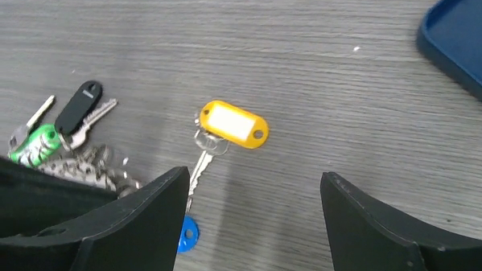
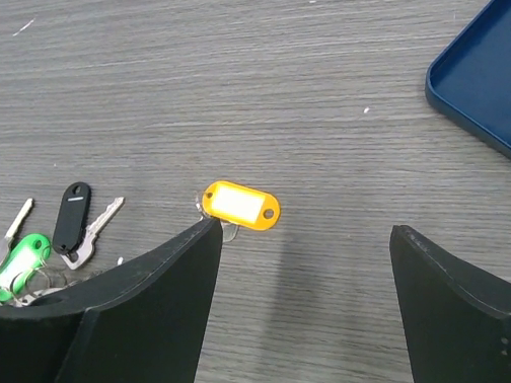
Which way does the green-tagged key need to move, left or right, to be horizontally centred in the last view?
right

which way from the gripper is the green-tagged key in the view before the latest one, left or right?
left

